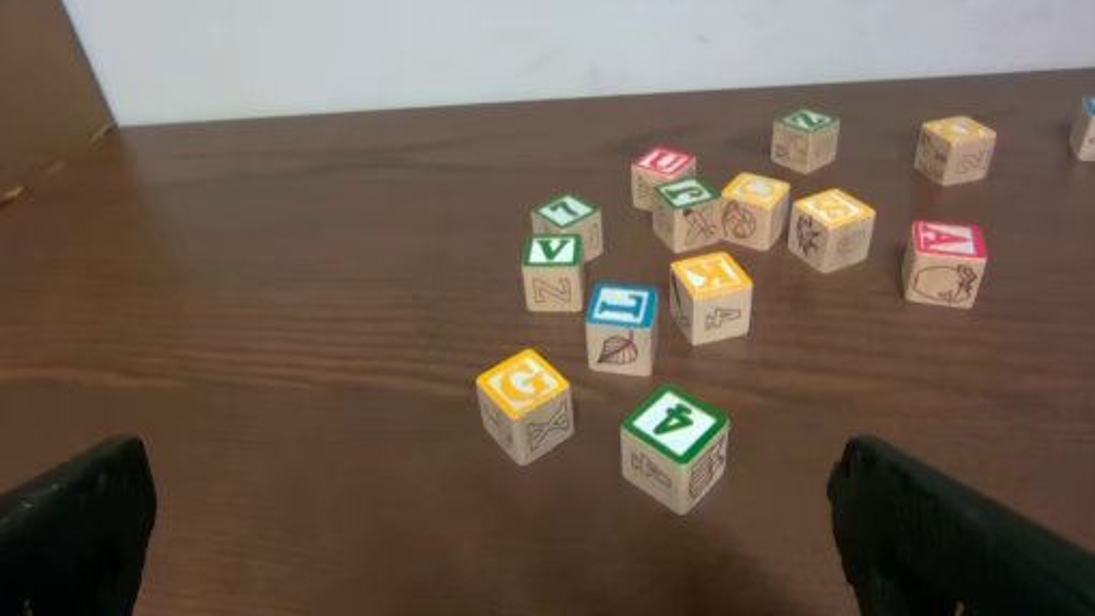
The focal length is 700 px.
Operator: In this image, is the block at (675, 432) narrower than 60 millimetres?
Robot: yes
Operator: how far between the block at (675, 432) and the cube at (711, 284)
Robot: 92 millimetres
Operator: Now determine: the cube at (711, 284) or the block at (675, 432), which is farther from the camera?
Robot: the cube
